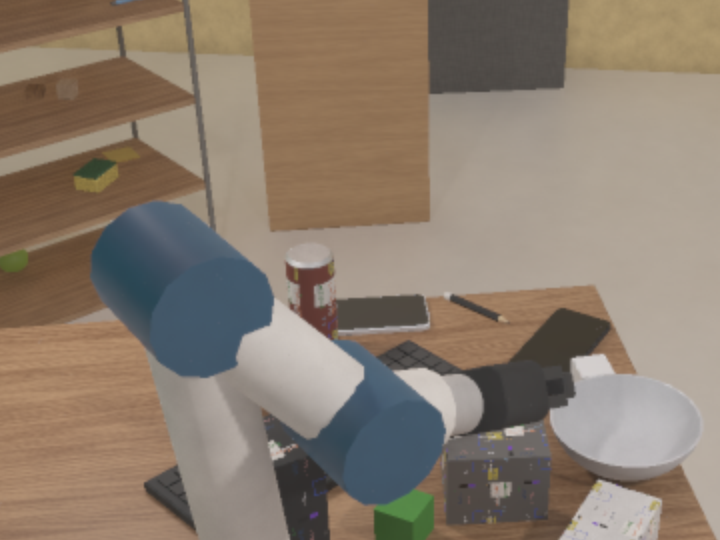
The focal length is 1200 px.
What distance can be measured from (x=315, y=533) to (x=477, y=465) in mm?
165

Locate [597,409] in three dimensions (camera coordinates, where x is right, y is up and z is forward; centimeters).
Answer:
(25.3, -14.9, 126.9)

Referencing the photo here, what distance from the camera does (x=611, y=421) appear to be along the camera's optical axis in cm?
126.6

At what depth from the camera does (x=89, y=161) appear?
2.840 meters

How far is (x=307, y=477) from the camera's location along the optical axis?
102.4 cm

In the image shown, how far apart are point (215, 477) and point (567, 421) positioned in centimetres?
51.4

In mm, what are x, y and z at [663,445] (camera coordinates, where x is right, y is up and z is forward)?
(317, -183, 1231)

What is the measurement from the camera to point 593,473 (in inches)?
47.56

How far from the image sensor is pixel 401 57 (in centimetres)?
277.2

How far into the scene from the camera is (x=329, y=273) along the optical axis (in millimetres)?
1345

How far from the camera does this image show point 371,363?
0.842 m

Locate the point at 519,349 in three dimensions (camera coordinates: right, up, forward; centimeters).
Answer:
(18.7, -9.3, 140.9)

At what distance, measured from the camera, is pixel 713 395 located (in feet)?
7.636

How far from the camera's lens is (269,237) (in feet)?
9.684
